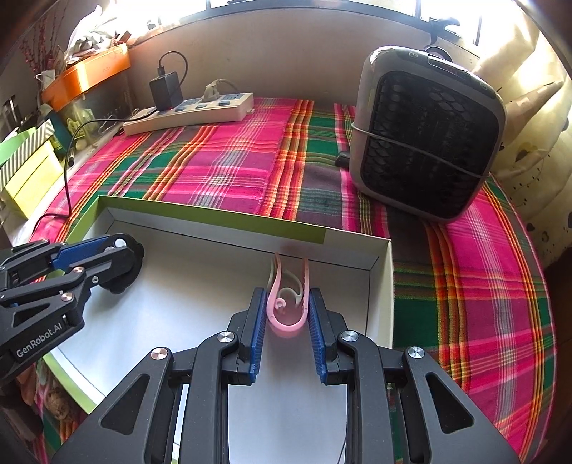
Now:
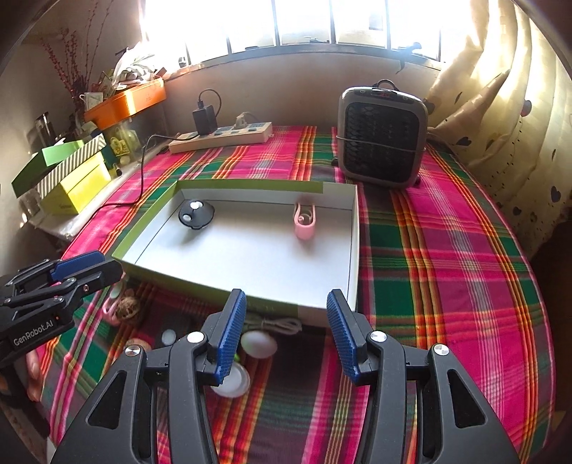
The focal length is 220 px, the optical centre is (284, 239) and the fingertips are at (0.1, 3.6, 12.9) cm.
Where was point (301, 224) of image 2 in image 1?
[279, 321]
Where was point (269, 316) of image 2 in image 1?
out of view
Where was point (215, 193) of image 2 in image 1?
[151, 219]
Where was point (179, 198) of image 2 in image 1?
[107, 218]
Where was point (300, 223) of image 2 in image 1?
[278, 318]
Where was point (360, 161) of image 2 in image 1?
[389, 175]
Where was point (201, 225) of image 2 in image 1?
[119, 285]
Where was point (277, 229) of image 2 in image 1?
[238, 299]
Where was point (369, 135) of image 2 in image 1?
[411, 134]
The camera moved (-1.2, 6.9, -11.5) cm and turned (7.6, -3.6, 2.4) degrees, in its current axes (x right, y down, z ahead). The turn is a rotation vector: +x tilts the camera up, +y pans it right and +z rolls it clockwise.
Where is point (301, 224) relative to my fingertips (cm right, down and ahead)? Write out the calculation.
In image 1: (279, 321)
Lens distortion: small
With the camera's turn undone = (279, 321) rotated by (-7.6, 3.6, -2.4) degrees = (297, 356)
Shift in y = 356 - 224 = 132 px
Pixels from centre = 356 - 239 = 117 px
Depth = (focal length × move down - pixels from centre × move ahead) / shift = (220 × 6.9 - 117 × (-11.5)) / 132 = (1518 - (-1345.5)) / 132 = 2863.5 / 132 = 21.7 cm
Right of the camera = (x - centre x) × depth / focal length = (301 - 284) × 21.7 / 220 = 1.7 cm
Down from the camera = (y - centre y) × depth / focal length = (224 - 239) × 21.7 / 220 = -1.5 cm
Offset = (right, down, depth) - fingertips = (1.7, -1.5, 21.7) - (0.1, 3.6, 12.9) = (1.6, -5.1, 8.8) cm
Between the fingers? no
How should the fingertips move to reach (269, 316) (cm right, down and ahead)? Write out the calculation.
In image 1: out of view, so can't triangulate
Depth ≈ 15.4 cm
Right of the camera ≈ -1.1 cm
Down from the camera ≈ 5.7 cm
Offset = (right, down, depth) - fingertips = (-1.1, 5.7, 15.4) - (0.1, 3.6, 12.9) = (-1.2, 2.1, 2.5) cm
Between the fingers? no
